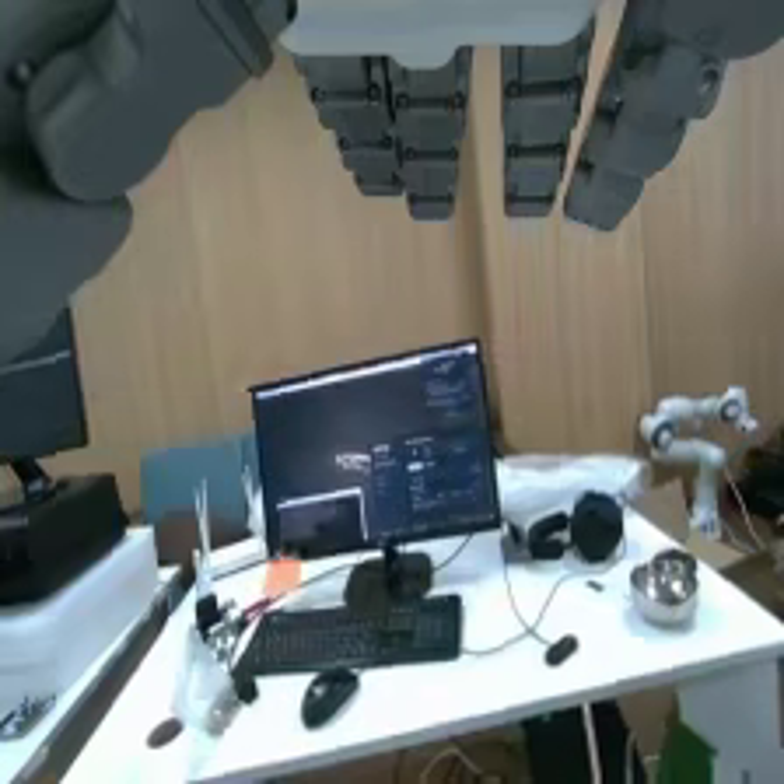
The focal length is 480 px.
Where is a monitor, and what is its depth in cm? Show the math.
Pixel: (386, 453)
Edges: (265, 482), (492, 441)
Apparent size = √((492 − 265)² + (482 − 441)²) = 231 px
Real size ≈ 53.9 cm
Distance from the camera = focal length × real size ÷ apparent size = 480 × 53.9 ÷ 231 = 112.0 cm
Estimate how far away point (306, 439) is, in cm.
113.4
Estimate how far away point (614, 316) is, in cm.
256.3
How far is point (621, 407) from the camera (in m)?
2.602
